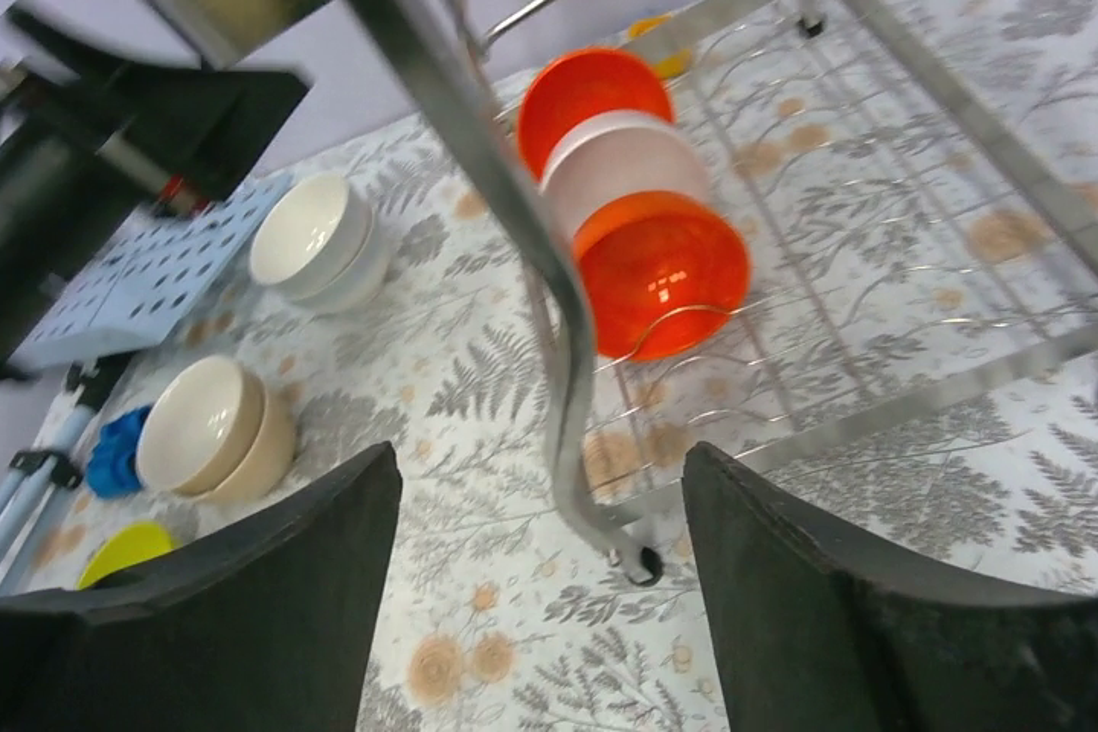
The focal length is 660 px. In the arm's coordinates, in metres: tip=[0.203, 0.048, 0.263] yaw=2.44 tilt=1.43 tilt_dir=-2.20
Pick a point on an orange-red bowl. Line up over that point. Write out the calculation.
Orange-red bowl: at (659, 252)
Where the gripper would land: (755, 635)
Error right in the image ≈ -0.007 m
Error up in the image ≈ 0.199 m
Image right, in the arm's axes = (cos(yaw), sin(yaw)) = (cos(2.44), sin(2.44)) = (-0.764, 0.645)
Image up, in the arm's axes = (-sin(yaw), cos(yaw)) = (-0.645, -0.764)
Move = error right × image right + error up × image up = -0.007 × (-0.764, 0.645) + 0.199 × (-0.645, -0.764) = (-0.123, -0.157) m
New position = tip + move = (0.203, 0.048) + (-0.123, -0.157) = (0.080, -0.109) m
Length of the move = √((-0.123)² + (-0.157)²) = 0.199 m
Lined up already (within 0.02 m)? 0.199 ≥ 0.02, so no
